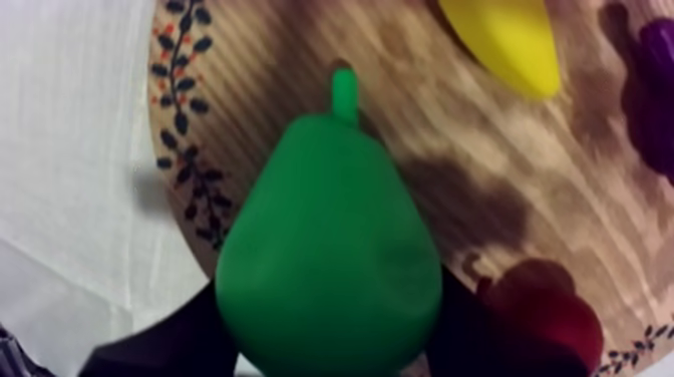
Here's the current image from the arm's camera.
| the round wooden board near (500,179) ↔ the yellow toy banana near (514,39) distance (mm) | 58 |
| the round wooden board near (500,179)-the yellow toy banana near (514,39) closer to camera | yellow toy banana |
